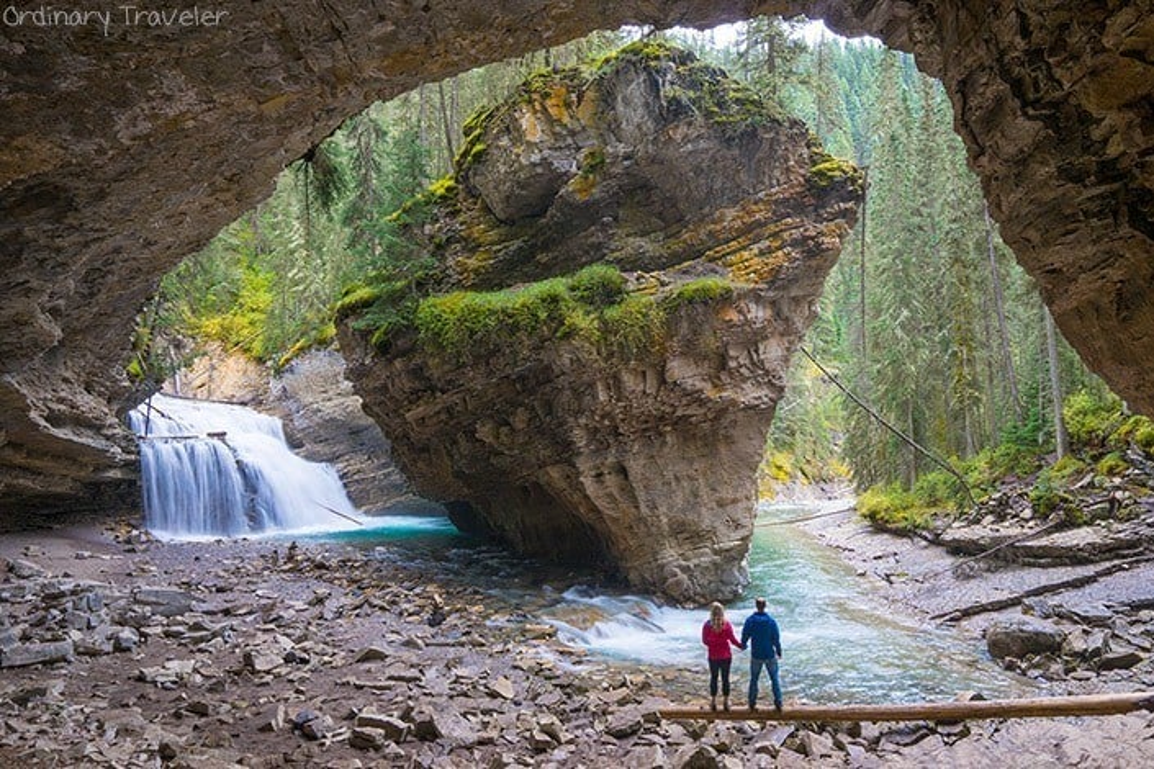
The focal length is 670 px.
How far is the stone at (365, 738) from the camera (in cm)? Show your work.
Opposite edges: (348, 738), (386, 740)
Physical size ≈ 38.3 cm
Size in pixels = √((386 − 348)² + (740 − 738)²) = 38 px
Distance from the camera = focal length × physical size ÷ size in pixels = 670 × 38.3 ÷ 38 = 675.3 cm
